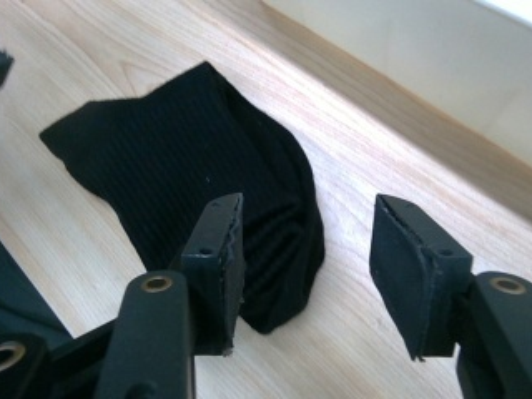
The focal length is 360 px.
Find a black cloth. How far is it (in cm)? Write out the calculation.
Pixel: (178, 147)
Opposite edges: (136, 250), (283, 130)
Apparent span = sqrt((283 - 136)^2 + (250 - 130)^2) = 190 px
Physical span ≈ 9.7 cm
Depth = focal length * physical span / apparent span = 360 * 9.7 / 190 = 18.4 cm
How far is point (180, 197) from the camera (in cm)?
18.1
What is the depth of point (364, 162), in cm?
18.4
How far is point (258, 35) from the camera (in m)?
0.219
